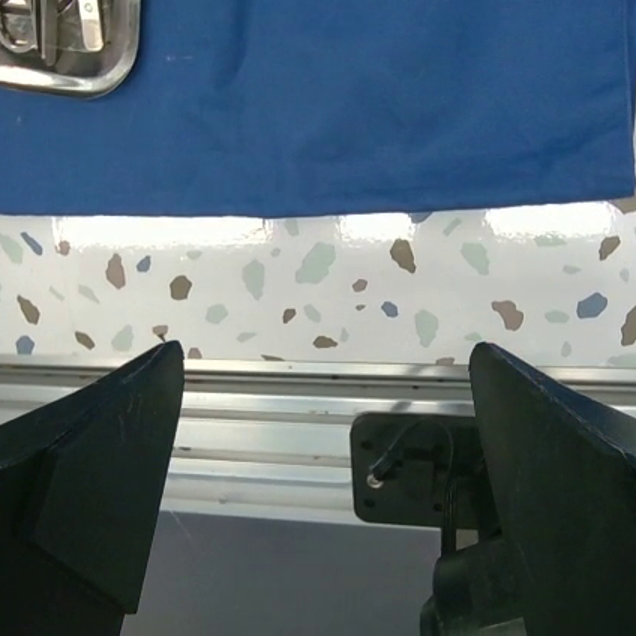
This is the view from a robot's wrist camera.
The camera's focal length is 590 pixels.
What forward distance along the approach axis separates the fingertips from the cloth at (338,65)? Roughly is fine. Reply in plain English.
It's 7 inches.
